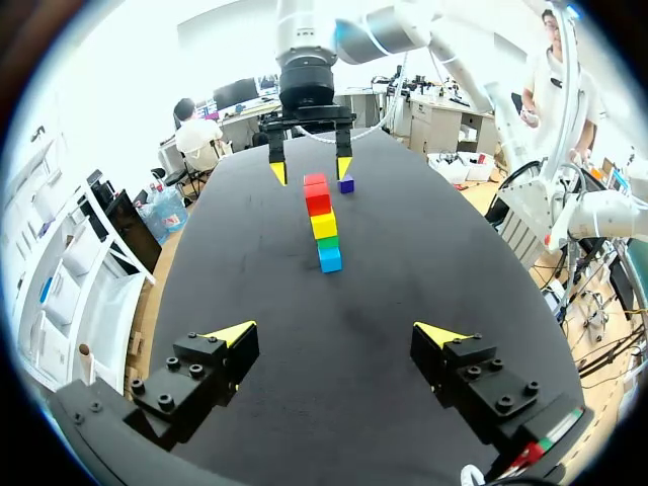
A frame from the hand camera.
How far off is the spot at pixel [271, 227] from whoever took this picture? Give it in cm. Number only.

41.0

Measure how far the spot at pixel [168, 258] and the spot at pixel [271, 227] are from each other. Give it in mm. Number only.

1760

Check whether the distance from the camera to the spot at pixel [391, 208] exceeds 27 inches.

no

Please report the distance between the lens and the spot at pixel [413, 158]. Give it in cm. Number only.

58.4

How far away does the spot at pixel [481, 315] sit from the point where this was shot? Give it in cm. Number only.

24.5

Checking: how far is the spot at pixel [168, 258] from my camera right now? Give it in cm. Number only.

150.4

